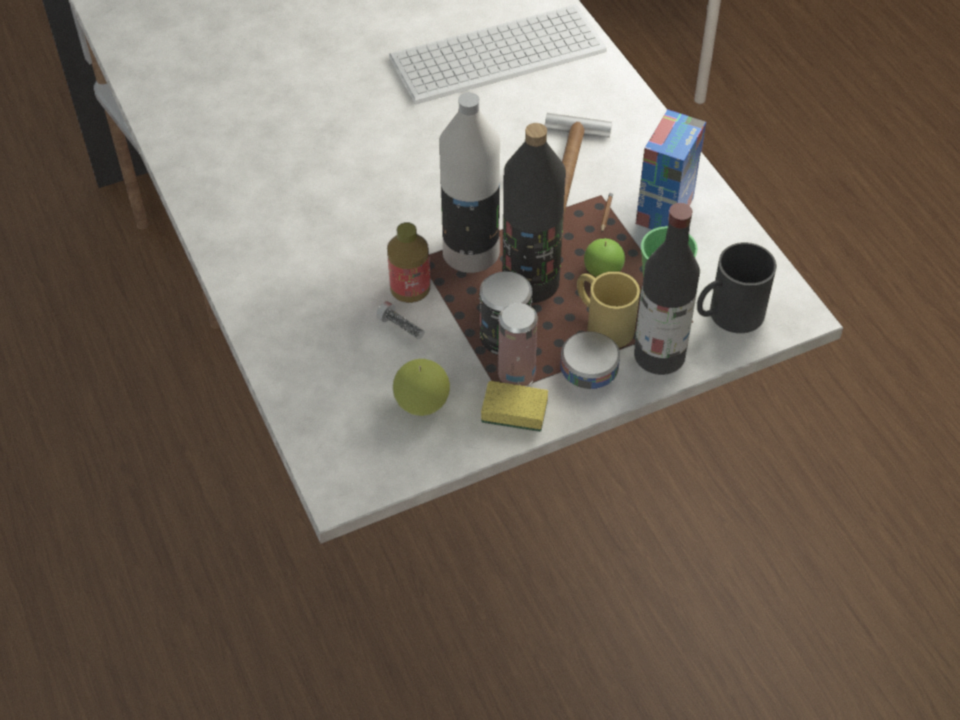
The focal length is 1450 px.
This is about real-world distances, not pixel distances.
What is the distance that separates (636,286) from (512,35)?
0.68m

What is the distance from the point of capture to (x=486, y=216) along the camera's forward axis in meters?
2.14

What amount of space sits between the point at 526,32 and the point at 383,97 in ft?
0.95

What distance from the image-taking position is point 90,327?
3.34 m

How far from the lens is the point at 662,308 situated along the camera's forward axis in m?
1.99

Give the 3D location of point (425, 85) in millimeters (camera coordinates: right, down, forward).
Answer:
(-93, -467, 2472)

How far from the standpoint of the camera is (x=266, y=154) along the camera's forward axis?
2392 mm

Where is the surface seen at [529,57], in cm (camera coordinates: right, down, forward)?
(8.6, -52.4, 251.3)

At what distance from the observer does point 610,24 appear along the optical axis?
13.131ft

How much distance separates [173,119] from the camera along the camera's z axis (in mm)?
2445

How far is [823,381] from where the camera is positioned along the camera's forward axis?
3.24m

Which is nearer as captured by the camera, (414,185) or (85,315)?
(414,185)

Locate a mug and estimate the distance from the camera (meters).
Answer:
(611, 305), 2.160 meters

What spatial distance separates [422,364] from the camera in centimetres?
202.7

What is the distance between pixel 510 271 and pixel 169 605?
3.861ft

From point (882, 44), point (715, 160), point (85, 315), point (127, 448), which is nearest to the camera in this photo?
point (127, 448)

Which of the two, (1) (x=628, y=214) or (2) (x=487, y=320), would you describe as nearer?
(2) (x=487, y=320)

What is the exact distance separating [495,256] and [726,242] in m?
0.36
